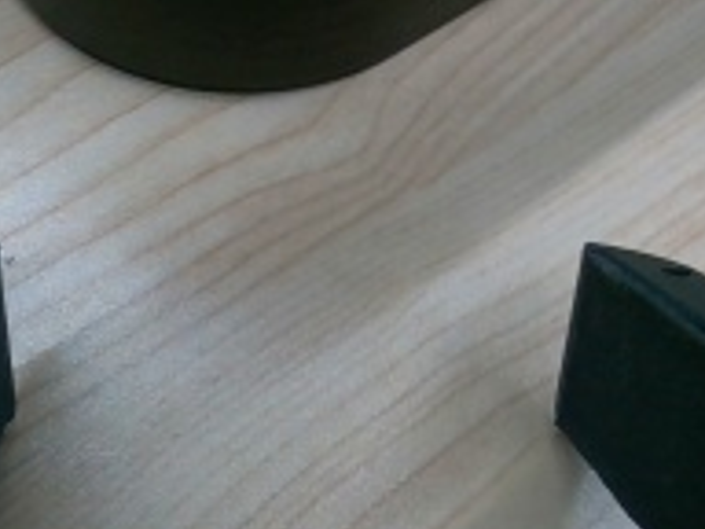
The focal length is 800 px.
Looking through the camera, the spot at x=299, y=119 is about 12.6 centimeters away.
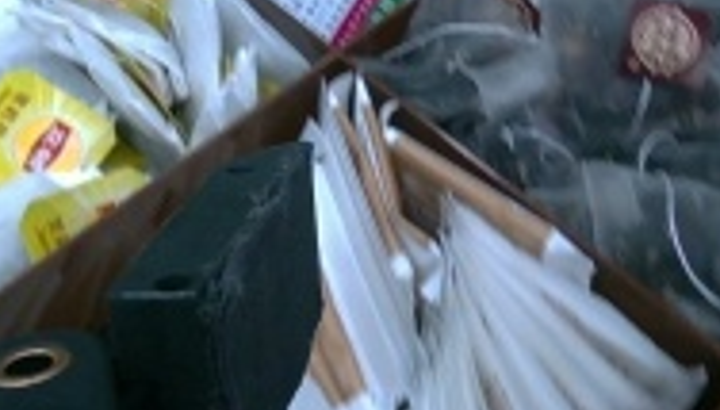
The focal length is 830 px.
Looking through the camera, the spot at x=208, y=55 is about 22.7 centimeters away.
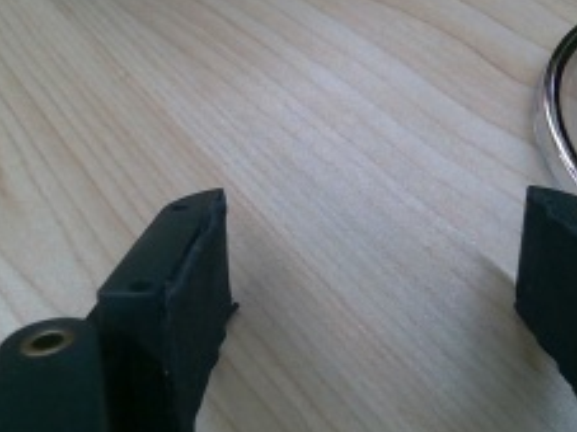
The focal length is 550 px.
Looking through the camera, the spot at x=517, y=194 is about 11.5 centimeters away.
